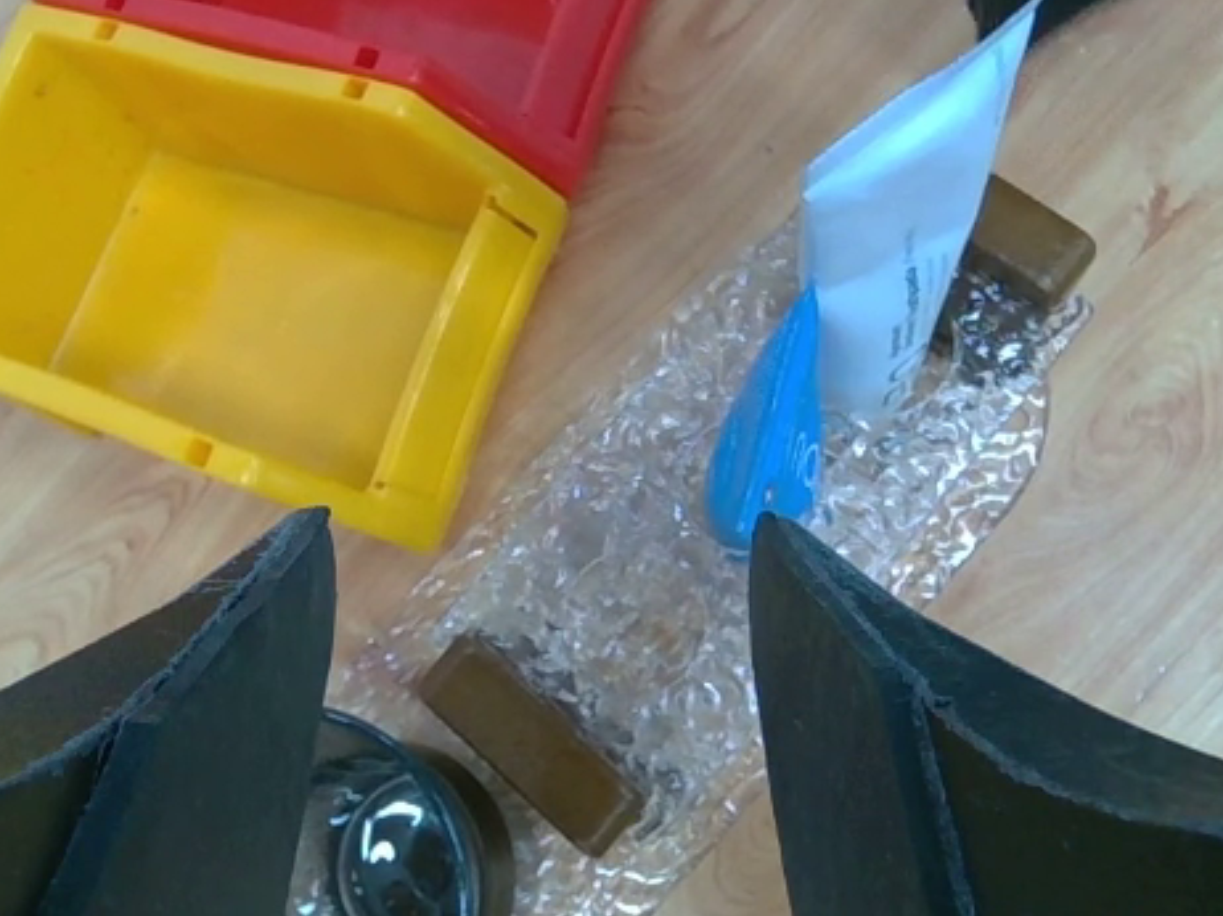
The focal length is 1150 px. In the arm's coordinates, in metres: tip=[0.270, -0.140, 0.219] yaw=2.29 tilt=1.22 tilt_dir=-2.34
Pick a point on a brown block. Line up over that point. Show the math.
Brown block: pixel (517, 729)
Spot straight below the gripper: (694, 678)
Offset right in the picture ≈ -0.035 m
Offset up in the picture ≈ -0.019 m
Picture right, in the arm's axes = (cos(yaw), sin(yaw)) = (cos(2.29), sin(2.29)) = (-0.659, 0.752)
Picture up, in the arm's axes = (-sin(yaw), cos(yaw)) = (-0.752, -0.659)
Move = offset right × picture right + offset up × picture up = -0.035 × (-0.659, 0.752) + (-0.019) × (-0.752, -0.659) = (0.037, -0.014) m
Goal = tip + move = (0.270, -0.140) + (0.037, -0.014) = (0.307, -0.154) m
Length of the move = √(0.037² + (-0.014)²) = 0.040 m
Lined up before the move (within 0.02 m)? 0.040 ≥ 0.02, so no
